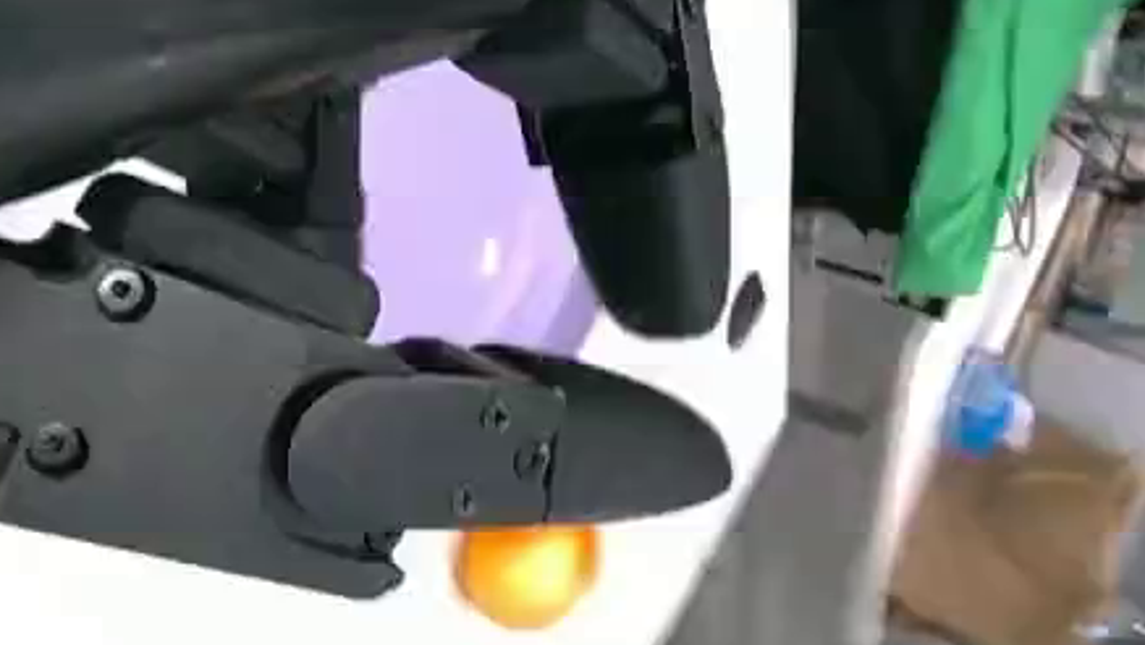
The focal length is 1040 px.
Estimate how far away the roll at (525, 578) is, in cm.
48.1
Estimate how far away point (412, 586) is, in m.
0.442
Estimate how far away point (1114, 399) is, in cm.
589.0
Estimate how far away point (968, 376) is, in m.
1.270
